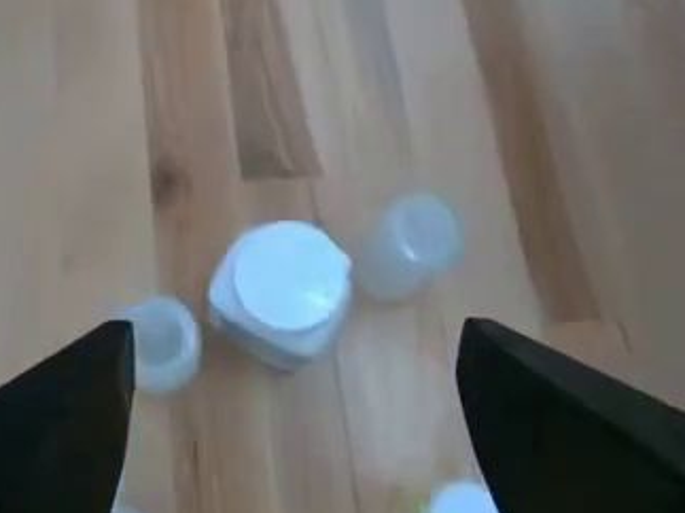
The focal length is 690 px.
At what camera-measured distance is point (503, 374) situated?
0.312 ft

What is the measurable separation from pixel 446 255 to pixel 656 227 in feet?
0.483

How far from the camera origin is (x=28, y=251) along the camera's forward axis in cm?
30.0

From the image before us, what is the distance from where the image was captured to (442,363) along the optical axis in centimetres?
32.6

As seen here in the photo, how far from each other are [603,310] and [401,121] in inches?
5.21

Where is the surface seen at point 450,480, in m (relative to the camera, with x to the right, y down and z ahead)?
(0.045, 0.097, 0.312)

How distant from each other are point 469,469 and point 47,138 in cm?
24.8

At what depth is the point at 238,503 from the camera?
29.0cm

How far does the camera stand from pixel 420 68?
1.205 feet

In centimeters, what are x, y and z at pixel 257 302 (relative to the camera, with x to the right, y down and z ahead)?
(-2.9, 1.5, 23.3)

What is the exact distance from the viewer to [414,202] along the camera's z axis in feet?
0.913

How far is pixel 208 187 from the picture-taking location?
0.326 meters

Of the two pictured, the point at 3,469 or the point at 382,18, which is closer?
the point at 3,469

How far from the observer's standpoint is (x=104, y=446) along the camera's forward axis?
8.7 cm

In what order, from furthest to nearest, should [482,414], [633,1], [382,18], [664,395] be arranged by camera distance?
[633,1] > [382,18] > [664,395] > [482,414]

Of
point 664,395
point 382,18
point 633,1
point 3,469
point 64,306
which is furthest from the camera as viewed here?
point 633,1

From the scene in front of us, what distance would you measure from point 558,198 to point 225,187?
0.166m

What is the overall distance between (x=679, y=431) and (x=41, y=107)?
1.046 ft

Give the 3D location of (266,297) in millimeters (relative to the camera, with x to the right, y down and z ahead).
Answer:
(-27, 14, 234)

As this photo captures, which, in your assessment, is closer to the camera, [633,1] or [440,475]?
[440,475]

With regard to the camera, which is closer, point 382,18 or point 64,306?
point 64,306

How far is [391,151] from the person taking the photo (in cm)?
35.0

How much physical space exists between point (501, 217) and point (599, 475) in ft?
0.928
